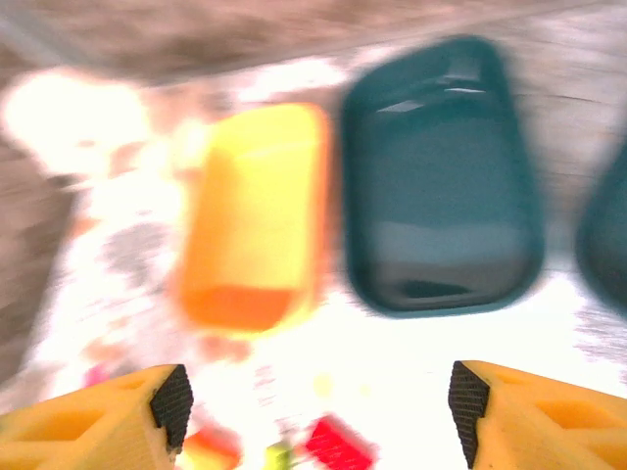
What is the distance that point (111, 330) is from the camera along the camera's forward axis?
1.744ft

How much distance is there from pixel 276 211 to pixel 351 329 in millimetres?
164

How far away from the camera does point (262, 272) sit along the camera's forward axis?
43.7cm

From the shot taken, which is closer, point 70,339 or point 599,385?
point 599,385

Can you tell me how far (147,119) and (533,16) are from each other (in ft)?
1.36

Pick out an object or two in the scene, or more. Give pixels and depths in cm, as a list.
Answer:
- orange tub [255, 215]: 46.5 cm

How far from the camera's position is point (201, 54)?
61.9 cm

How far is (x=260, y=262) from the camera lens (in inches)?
17.43

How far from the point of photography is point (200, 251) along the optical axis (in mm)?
433

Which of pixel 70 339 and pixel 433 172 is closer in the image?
pixel 433 172

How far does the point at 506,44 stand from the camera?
0.39 meters

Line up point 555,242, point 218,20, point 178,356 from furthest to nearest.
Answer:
point 218,20
point 178,356
point 555,242

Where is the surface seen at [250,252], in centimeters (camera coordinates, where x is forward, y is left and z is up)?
(45.3, 7.8, -2.1)

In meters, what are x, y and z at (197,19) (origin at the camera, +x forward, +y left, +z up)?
(0.543, 0.171, 0.309)

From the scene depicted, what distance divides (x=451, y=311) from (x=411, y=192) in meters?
0.14

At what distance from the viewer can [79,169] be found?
0.39 m

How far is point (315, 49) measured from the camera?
1.719 feet

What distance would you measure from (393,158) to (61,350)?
1.820 feet
